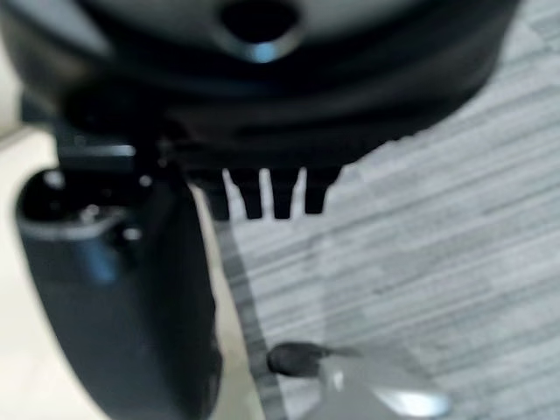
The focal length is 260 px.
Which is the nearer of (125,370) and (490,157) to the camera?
(125,370)

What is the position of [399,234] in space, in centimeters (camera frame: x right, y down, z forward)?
(28.2, 3.5, 61.7)

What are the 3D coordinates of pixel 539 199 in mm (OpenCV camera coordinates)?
(599, -44, 601)

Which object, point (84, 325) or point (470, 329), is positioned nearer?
point (84, 325)

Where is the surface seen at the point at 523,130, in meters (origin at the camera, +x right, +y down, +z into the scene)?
(0.601, -0.218, 0.642)

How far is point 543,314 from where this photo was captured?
1.796 ft

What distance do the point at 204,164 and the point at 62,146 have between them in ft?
0.10

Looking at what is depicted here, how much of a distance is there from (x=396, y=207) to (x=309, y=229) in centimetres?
21.5

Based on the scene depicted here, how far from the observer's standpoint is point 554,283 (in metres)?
0.56

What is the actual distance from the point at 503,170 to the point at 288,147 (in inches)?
30.61

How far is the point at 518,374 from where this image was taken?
0.53m

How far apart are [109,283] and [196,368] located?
0.145ft

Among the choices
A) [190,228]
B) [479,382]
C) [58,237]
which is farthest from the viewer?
[479,382]

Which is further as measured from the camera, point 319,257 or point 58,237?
point 319,257

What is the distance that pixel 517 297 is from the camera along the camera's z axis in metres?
0.56

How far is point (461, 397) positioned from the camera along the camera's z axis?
52.7cm

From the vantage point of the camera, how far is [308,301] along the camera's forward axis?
0.61 m

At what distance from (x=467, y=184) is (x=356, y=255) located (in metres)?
0.32

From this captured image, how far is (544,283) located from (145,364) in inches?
30.99

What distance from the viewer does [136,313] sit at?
60 millimetres

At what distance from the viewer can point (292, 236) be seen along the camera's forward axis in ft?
2.12

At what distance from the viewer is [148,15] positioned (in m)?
0.04

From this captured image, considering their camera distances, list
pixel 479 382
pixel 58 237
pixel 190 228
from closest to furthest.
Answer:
pixel 58 237
pixel 190 228
pixel 479 382
